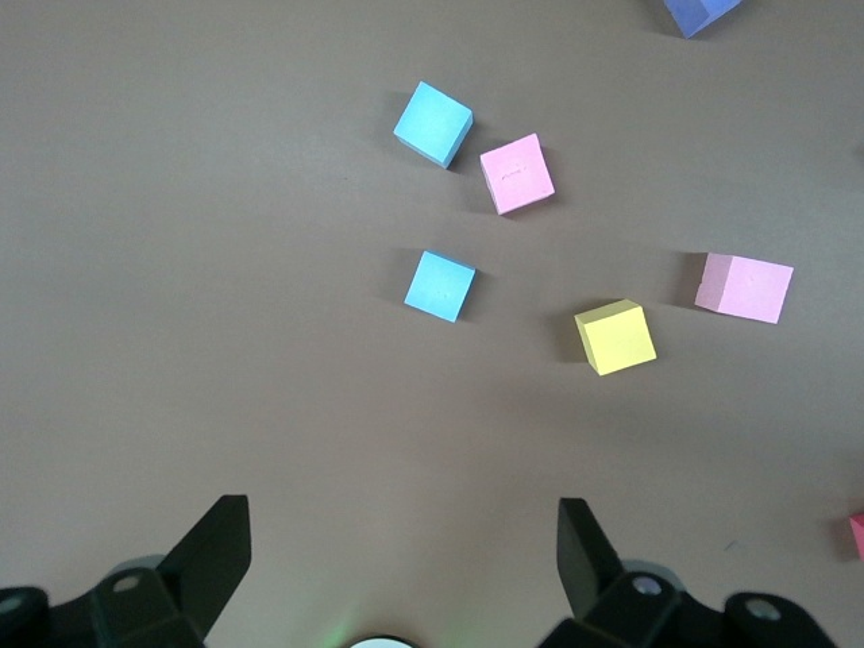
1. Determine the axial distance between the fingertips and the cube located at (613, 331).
approx. 15.5 inches
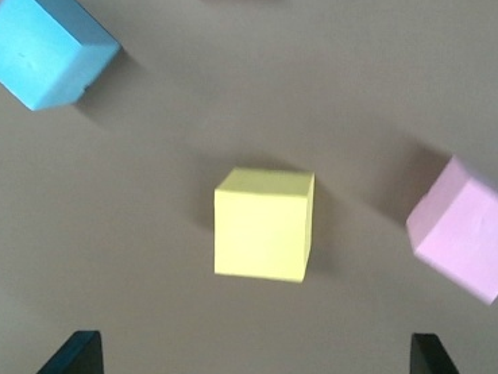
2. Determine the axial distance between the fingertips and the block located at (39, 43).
approx. 7.5 inches
